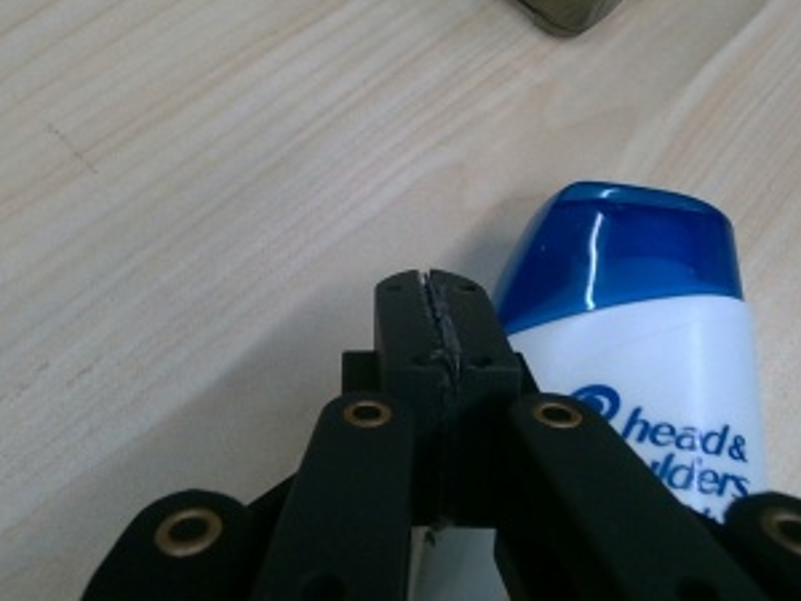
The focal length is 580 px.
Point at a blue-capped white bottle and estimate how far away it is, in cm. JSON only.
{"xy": [620, 295], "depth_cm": 10.8}
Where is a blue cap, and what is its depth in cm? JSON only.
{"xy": [623, 244], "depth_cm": 11.1}
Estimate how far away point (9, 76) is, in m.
0.147
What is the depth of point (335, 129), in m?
0.152
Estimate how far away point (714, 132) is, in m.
0.165
